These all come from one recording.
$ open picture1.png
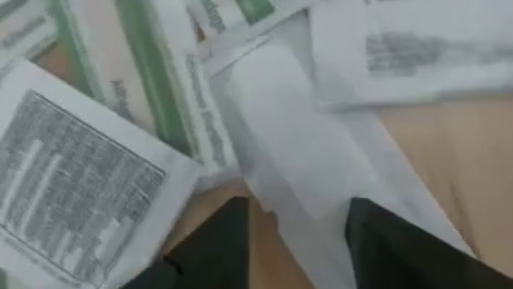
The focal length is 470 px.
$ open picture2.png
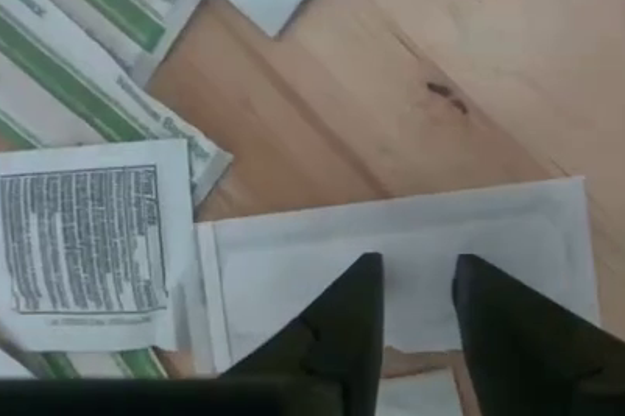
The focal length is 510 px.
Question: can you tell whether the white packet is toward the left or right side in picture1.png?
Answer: right

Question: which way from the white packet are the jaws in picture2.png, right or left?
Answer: right

